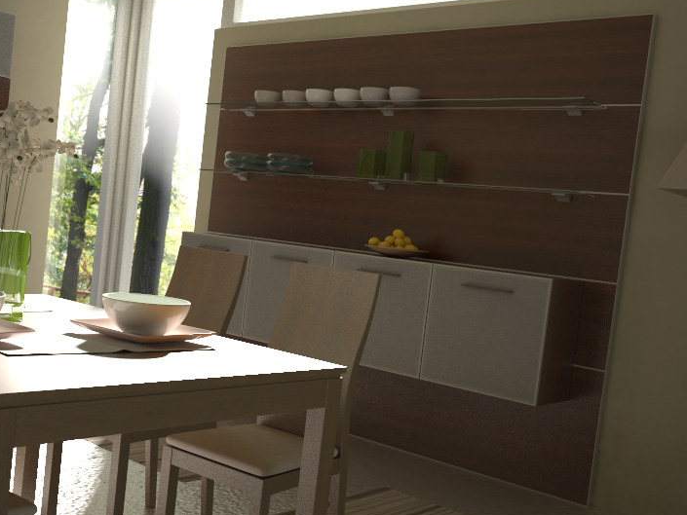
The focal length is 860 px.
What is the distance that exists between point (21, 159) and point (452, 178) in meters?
2.75

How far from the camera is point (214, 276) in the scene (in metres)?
3.13

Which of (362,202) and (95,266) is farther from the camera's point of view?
(95,266)

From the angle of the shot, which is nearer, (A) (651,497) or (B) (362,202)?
(A) (651,497)

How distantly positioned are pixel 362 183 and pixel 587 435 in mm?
1841

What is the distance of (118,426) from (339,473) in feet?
3.71

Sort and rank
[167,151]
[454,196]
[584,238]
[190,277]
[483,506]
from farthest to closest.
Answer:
[167,151] → [454,196] → [584,238] → [483,506] → [190,277]

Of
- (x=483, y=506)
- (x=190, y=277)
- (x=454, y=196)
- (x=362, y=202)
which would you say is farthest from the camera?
(x=362, y=202)

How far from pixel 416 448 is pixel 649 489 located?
3.97 ft

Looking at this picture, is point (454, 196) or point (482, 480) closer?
point (482, 480)

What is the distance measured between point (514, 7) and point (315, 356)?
98.0 inches

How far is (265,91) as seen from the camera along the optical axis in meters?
5.12

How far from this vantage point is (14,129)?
2.26m

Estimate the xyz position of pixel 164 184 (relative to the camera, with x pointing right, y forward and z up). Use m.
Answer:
(-1.30, 6.24, 0.53)

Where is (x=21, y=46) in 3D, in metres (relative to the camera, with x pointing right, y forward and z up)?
(-2.13, 5.69, 1.40)

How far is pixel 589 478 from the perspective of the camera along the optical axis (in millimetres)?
4016

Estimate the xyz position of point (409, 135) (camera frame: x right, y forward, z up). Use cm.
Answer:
(34, 454, 63)

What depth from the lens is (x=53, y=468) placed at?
2.92 meters

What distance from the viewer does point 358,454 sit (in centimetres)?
447

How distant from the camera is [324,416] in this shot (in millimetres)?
2185

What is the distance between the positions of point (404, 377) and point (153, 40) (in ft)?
10.9

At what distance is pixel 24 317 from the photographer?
2434mm
